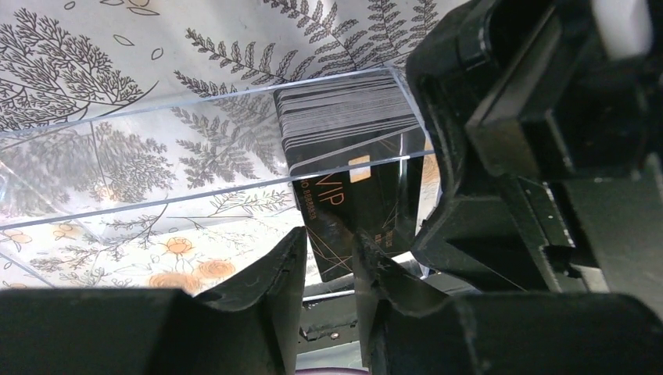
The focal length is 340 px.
- Using depth, how far is the spot at pixel 43,133 from the spot at pixel 95,49? (Unit: m)
- around 0.056 m
- Using depth, how far is the spot at pixel 252,221 from the spot at pixel 232,269? (Unit: m)
- around 0.064 m
- Using depth, how far is the spot at pixel 324,248 from the spot at pixel 389,294? (Unit: m)
- around 0.102 m
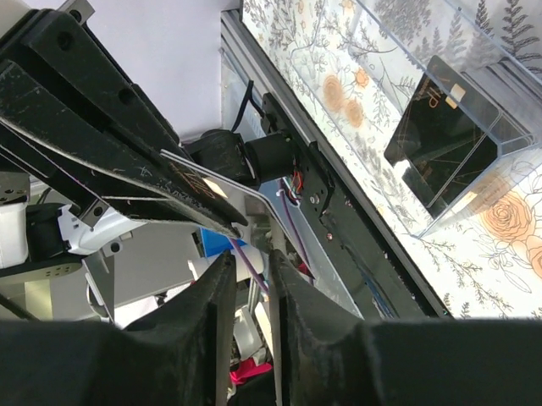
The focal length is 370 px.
- Using depth, how far is the spot at pixel 362,238 from the spot at pixel 300,102? (Unit: m)
- around 0.198 m
- Using depth, how far is the spot at pixel 367,205 from the spot at pixel 323,192? (Unit: m)
- around 0.076 m
- Using depth, how far is the spot at pixel 166,215 from the spot at pixel 451,96? (Unit: m)
- around 0.176 m
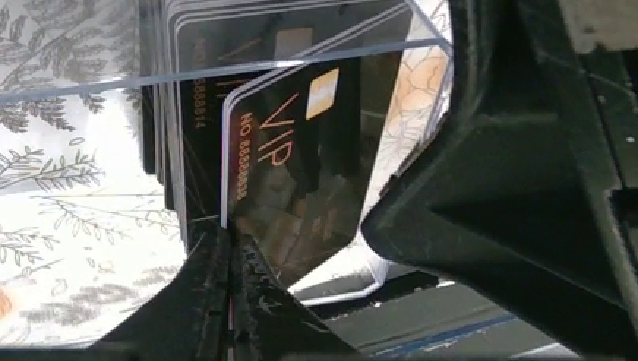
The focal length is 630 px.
- Using depth, how far is the spot at pixel 629,190 from the spot at pixel 452,164? (Unit: m)
- around 0.042 m
- Using depth, how far is the spot at pixel 144,184 from the spot at pixel 31,54? (Unit: m)
- around 0.067 m
- Using depth, how far is the spot at pixel 340,271 from the spot at pixel 537,265? (Unit: m)
- around 0.182 m
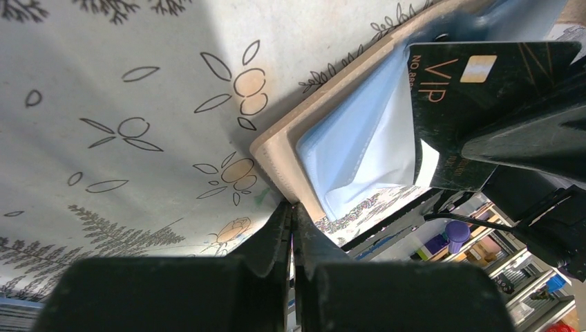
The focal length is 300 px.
- Using depth, how far is the spot at pixel 180,109 from the spot at pixel 132,314? (Unit: m)
- around 0.056 m
- Using depth, how far is the spot at pixel 477,70 from the spot at pixel 32,242? (Unit: m)
- around 0.151 m
- Using depth, how far is the spot at pixel 341,220 from the spot at pixel 424,189? (Unit: m)
- around 0.125 m
